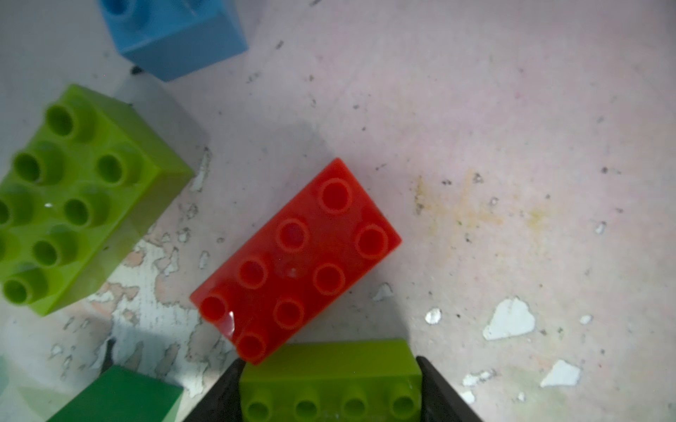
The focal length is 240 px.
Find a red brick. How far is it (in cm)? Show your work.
Position in the image: (296, 262)
Edges: (218, 329), (370, 199)
Size in pixels = sqrt((370 - 218)^2 + (329 - 199)^2) = 200 px
Real size: about 6.0 cm
Distance from the camera = focal length * real size / size in pixels = 240 * 6.0 / 200 = 7.2 cm
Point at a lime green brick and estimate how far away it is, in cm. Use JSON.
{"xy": [330, 387], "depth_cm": 7.7}
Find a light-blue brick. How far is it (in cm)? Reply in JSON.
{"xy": [175, 32], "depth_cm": 6.2}
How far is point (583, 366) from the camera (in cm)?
9.9
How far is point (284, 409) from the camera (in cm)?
7.8
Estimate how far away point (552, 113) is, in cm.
8.2
